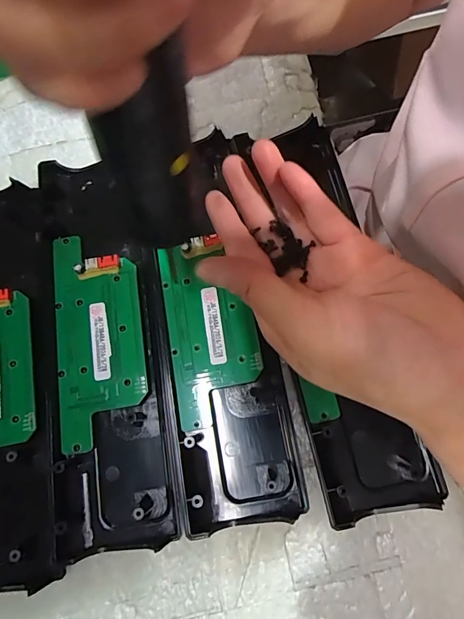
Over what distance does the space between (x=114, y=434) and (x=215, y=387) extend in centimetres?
6.8

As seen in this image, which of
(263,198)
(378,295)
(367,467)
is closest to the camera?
(378,295)

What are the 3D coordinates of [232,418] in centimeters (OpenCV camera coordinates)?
(0.1, 6.6, 23.9)

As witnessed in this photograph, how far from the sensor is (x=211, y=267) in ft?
0.56

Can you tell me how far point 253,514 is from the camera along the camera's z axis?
0.22 metres

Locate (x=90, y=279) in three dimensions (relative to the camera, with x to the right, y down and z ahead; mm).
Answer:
(-93, -20, 258)

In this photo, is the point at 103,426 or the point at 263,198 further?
the point at 103,426

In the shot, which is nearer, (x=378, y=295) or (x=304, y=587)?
(x=378, y=295)

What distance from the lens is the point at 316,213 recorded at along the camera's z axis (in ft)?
0.63

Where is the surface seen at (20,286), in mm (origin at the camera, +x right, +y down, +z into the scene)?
(-143, -15, 266)

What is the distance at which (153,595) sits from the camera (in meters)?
0.22

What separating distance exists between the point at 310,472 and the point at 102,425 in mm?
128

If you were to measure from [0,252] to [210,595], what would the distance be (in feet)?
0.84

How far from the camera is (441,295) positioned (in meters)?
0.17

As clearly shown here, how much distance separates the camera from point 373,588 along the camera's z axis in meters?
0.22

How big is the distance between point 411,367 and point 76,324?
0.646 ft

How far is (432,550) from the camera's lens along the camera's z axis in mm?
218

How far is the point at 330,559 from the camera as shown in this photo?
0.726 ft

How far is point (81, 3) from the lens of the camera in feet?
0.26

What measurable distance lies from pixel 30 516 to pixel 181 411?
10.8 cm

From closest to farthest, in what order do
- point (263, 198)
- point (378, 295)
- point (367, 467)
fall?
point (378, 295) < point (263, 198) < point (367, 467)

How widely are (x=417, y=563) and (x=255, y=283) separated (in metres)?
0.18

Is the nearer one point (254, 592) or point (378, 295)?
point (378, 295)
